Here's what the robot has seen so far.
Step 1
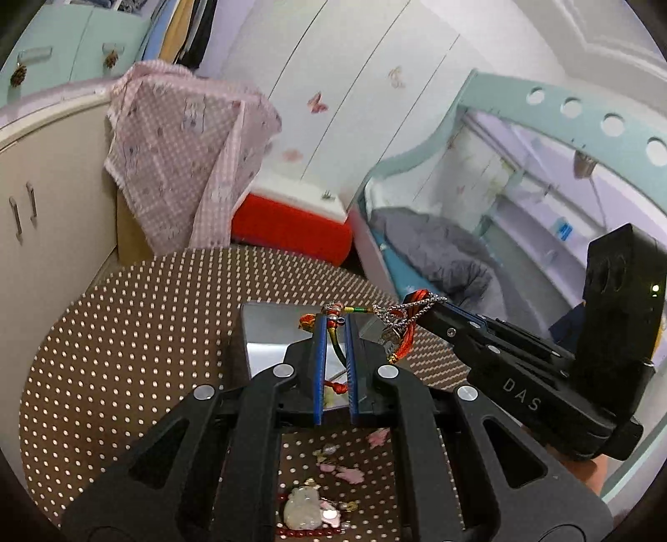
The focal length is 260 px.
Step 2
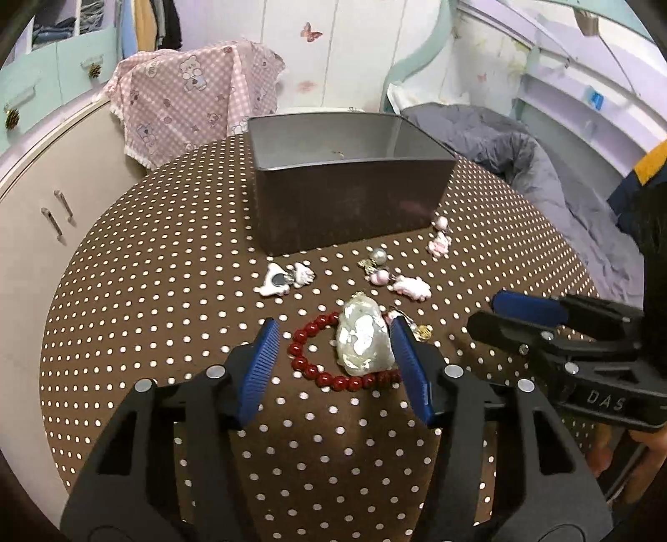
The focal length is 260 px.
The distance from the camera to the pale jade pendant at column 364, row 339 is 12.4 centimetres.
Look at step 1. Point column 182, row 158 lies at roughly 66.7 centimetres from the camera.
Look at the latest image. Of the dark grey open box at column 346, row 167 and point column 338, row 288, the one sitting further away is point column 338, row 288.
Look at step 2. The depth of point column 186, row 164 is 24.0 centimetres.
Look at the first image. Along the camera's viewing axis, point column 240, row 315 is 17.9 centimetres out.
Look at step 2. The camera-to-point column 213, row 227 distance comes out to 18.1 centimetres.
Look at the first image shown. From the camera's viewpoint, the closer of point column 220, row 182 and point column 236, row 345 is point column 236, row 345.
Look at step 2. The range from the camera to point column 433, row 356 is 8.4 centimetres.
